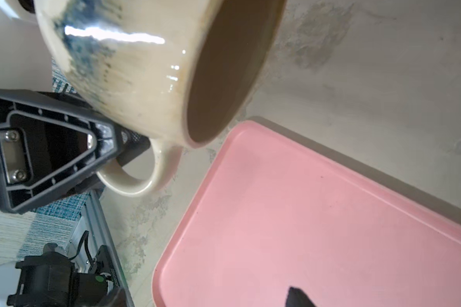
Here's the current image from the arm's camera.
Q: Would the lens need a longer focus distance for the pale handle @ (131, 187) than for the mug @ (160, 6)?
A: yes
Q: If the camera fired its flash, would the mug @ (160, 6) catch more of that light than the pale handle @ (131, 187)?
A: yes
